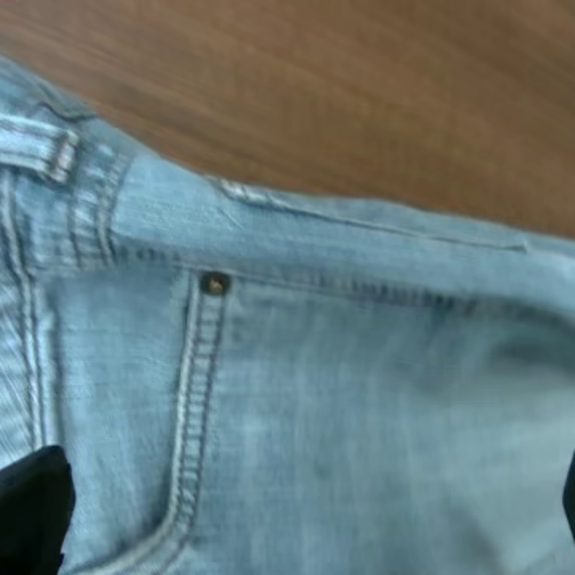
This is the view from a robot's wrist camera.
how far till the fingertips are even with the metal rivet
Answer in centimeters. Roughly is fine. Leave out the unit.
14

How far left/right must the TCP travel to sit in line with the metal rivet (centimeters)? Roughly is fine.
left by 5

